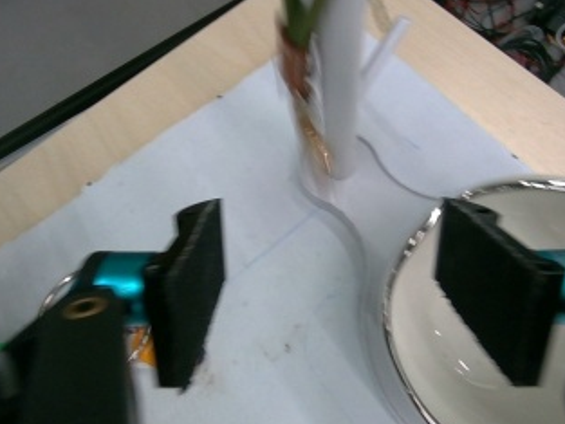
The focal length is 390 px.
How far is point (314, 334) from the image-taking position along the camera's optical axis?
258 millimetres

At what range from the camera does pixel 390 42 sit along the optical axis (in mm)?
203

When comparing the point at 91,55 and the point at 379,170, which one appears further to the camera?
the point at 91,55

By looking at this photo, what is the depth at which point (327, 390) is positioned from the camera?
246 mm

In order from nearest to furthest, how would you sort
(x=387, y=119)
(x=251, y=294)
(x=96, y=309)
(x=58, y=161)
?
(x=96, y=309), (x=251, y=294), (x=387, y=119), (x=58, y=161)

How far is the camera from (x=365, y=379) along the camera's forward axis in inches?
9.63

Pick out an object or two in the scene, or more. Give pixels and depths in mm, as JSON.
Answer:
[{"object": "post", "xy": [342, 89], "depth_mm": 195}]

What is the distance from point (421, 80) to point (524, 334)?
0.278 meters

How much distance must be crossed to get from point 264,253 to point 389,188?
0.098 metres

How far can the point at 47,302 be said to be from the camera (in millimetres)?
286

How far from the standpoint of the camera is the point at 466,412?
8.00 inches

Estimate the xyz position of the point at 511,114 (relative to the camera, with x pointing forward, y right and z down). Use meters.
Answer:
(0.310, 0.185, -0.078)

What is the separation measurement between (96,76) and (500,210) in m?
1.284

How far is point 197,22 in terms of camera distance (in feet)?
4.000

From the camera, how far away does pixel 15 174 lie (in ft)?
1.169

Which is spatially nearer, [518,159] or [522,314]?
[522,314]

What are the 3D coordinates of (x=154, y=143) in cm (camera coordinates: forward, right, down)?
(32.5, -10.5, -5.6)

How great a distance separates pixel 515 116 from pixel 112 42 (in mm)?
1263
